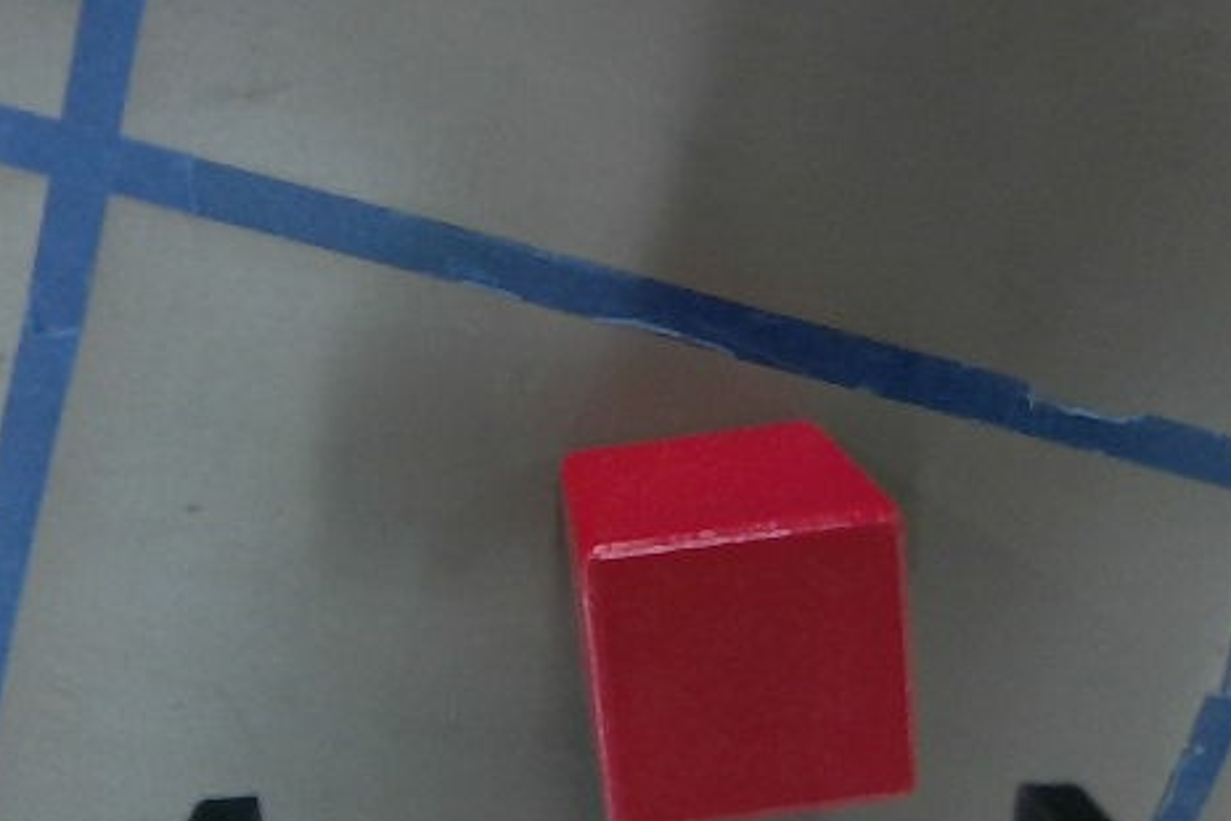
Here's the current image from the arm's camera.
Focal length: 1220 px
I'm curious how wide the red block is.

about 1.7 inches

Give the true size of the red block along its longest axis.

about 2.5 inches

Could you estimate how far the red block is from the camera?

about 6.6 inches

